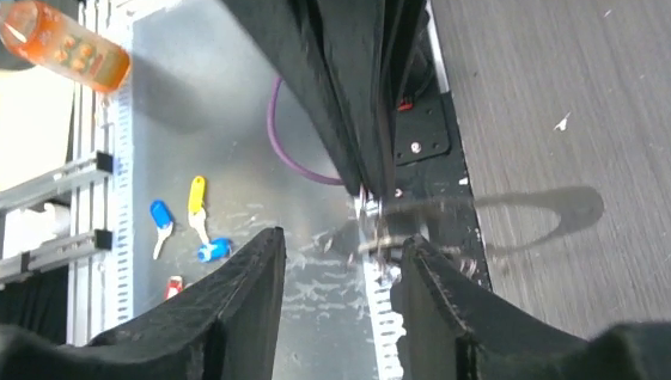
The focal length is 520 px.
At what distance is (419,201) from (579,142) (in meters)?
0.167

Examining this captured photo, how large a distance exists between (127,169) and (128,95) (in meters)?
0.119

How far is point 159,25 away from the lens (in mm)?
793

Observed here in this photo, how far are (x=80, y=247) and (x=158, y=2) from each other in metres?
0.388

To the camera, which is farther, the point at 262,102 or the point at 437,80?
the point at 262,102

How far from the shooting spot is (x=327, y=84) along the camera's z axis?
14.0cm

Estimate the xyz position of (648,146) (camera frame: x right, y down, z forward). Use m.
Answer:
(0.286, -0.040, 0.459)

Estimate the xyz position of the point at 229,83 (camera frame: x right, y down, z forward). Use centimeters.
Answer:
(-14.3, -14.6, 70.3)

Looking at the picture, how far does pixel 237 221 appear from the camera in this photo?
0.646m

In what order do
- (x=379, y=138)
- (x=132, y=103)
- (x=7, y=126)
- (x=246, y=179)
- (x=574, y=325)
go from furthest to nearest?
1. (x=7, y=126)
2. (x=132, y=103)
3. (x=246, y=179)
4. (x=574, y=325)
5. (x=379, y=138)

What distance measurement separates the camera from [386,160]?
16.3cm

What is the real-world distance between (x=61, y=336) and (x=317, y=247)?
42.8 centimetres

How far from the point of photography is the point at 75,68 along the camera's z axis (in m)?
0.724

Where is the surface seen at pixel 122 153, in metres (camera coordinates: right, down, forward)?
(-0.312, -0.054, 0.767)

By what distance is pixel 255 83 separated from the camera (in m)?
0.681

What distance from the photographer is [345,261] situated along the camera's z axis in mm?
570

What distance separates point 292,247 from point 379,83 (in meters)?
0.476

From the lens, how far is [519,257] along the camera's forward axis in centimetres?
48.9

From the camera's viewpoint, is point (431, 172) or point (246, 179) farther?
point (246, 179)

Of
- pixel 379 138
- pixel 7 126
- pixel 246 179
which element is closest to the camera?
pixel 379 138

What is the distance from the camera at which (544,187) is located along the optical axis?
493mm

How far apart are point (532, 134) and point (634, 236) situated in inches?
5.20
